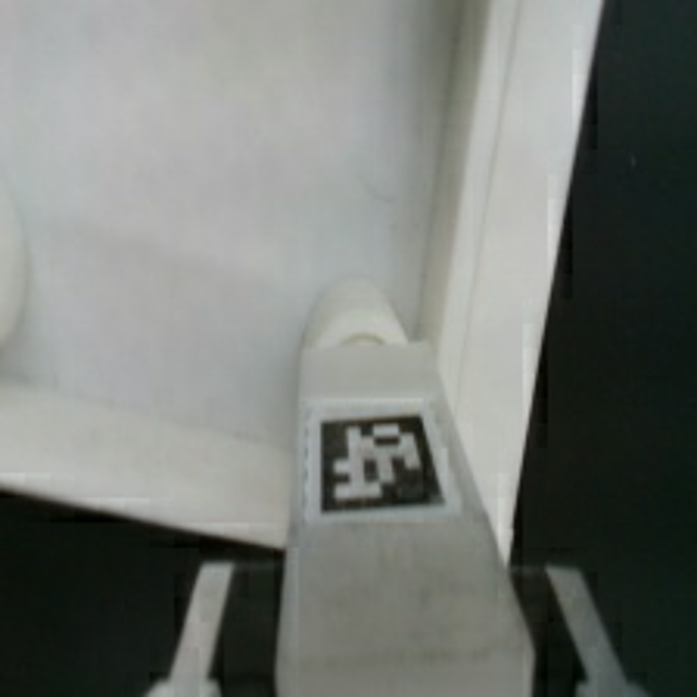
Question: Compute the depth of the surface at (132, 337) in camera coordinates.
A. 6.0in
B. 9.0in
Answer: A

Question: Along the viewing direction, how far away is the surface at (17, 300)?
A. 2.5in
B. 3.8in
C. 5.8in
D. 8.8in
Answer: C

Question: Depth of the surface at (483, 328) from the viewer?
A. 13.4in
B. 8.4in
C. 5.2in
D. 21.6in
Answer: C

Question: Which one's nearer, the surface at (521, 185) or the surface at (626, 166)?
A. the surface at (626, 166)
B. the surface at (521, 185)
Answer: B

